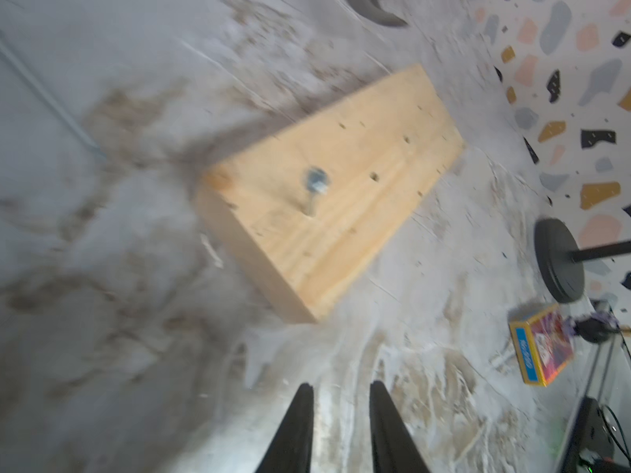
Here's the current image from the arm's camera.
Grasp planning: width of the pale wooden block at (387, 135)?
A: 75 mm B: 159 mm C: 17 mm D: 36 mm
A
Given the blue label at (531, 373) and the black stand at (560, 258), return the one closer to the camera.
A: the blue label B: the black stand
A
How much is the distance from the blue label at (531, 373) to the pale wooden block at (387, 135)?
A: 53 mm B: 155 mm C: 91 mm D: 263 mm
D
